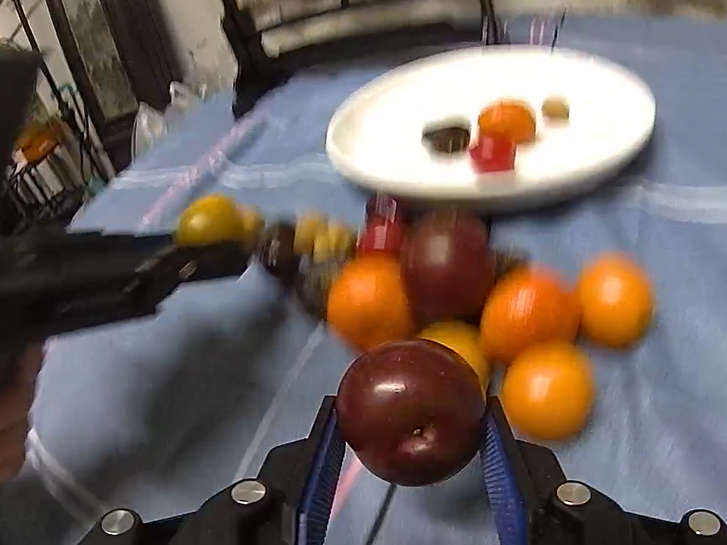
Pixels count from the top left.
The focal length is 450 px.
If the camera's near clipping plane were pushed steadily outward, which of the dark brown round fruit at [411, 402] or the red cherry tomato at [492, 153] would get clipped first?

the dark brown round fruit

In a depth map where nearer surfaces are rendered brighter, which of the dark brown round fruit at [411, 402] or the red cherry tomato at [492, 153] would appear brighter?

the dark brown round fruit

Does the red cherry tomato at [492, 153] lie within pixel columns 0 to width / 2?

no

